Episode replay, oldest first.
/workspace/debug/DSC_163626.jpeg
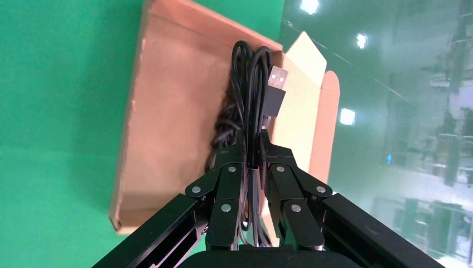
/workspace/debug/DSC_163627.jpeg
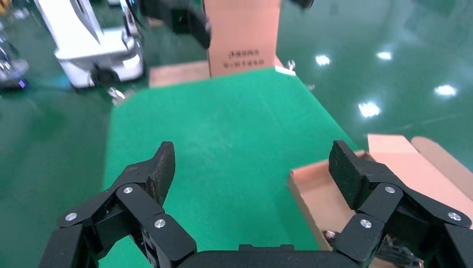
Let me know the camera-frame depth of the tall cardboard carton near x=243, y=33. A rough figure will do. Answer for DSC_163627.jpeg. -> Approximately 138 cm.
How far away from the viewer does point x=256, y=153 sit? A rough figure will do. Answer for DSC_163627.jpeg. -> The depth is 59 cm.
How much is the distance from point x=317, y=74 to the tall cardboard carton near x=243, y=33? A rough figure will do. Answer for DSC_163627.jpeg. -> Looks like 85 cm.
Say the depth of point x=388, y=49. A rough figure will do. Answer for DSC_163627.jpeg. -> 221 cm from the camera.
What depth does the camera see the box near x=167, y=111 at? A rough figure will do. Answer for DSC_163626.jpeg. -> Estimated at 30 cm.
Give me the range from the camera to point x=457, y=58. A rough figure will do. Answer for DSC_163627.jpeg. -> It's 206 cm away.
